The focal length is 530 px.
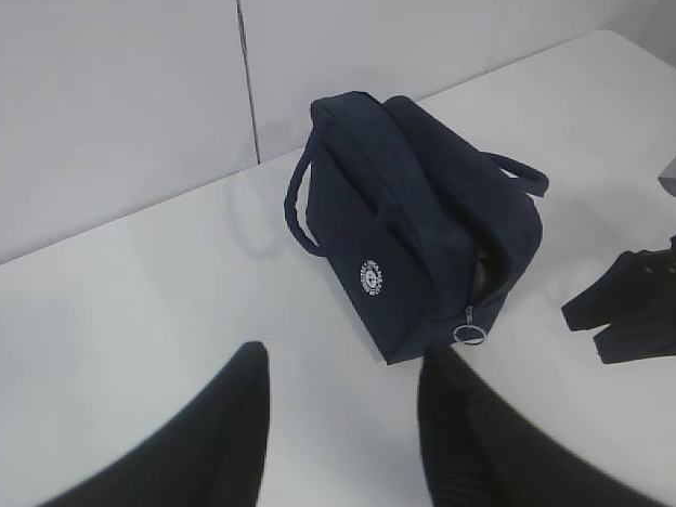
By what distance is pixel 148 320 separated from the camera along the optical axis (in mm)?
553

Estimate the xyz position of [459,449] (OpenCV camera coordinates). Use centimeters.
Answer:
(2.0, 3.2, 8.8)

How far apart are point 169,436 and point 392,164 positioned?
14.44 inches

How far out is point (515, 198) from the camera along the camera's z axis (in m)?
0.419

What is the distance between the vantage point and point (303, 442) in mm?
486

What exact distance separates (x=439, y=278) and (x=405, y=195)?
0.071 metres

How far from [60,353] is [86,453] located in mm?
107

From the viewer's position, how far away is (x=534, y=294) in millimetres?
582

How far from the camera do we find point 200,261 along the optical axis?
0.595m

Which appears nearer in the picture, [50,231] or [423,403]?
[423,403]

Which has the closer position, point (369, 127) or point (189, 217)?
point (369, 127)

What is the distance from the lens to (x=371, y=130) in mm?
440

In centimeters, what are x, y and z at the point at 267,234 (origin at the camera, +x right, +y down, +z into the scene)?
(-8.3, -2.2, 61.9)

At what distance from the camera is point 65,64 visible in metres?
0.450

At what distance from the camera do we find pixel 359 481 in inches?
18.44

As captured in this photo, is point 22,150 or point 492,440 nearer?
point 492,440

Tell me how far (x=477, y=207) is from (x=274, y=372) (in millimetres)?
251

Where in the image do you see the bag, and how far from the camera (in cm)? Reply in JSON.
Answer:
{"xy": [421, 245], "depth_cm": 41.1}
